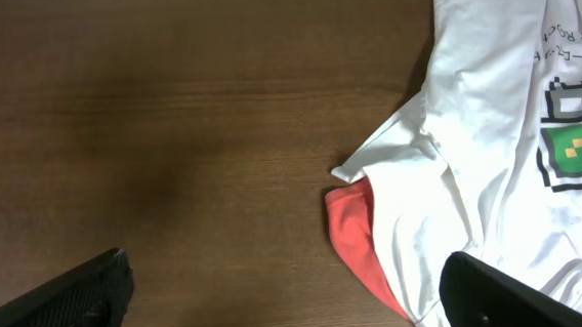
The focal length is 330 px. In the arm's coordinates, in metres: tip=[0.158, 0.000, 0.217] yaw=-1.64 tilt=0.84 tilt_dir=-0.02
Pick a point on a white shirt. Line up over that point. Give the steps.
White shirt: pixel (503, 116)
Where the gripper would land: (301, 282)
Error right in the picture ≈ 0.209 m
Error up in the picture ≈ 0.157 m
Picture right, in the arm's axes = (cos(yaw), sin(yaw)) = (cos(-1.64), sin(-1.64)) = (-0.069, -0.998)
Picture up, in the arm's axes = (-sin(yaw), cos(yaw)) = (0.998, -0.069)
Move = error right * picture right + error up * picture up = 0.209 * (-0.069, -0.998) + 0.157 * (0.998, -0.069) = (0.142, -0.219) m
Target = tip + move = (0.158, 0.000) + (0.142, -0.219) = (0.300, -0.219) m
Length of the move = sqrt(0.142^2 + (-0.219)^2) = 0.261 m
Lined up already (within 0.02 m)? 0.261 >= 0.02, so no
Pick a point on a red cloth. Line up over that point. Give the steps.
Red cloth: pixel (360, 234)
Where the gripper would land: (301, 282)
Error right in the picture ≈ 0.056 m
Error up in the picture ≈ 0.042 m
Picture right, in the arm's axes = (cos(yaw), sin(yaw)) = (cos(-1.64), sin(-1.64)) = (-0.069, -0.998)
Picture up, in the arm's axes = (-sin(yaw), cos(yaw)) = (0.998, -0.069)
Move = error right * picture right + error up * picture up = 0.056 * (-0.069, -0.998) + 0.042 * (0.998, -0.069) = (0.038, -0.059) m
Target = tip + move = (0.158, 0.000) + (0.038, -0.059) = (0.196, -0.059) m
Length of the move = sqrt(0.038^2 + (-0.059)^2) = 0.070 m
Lined up already (within 0.02 m)? 0.070 >= 0.02, so no
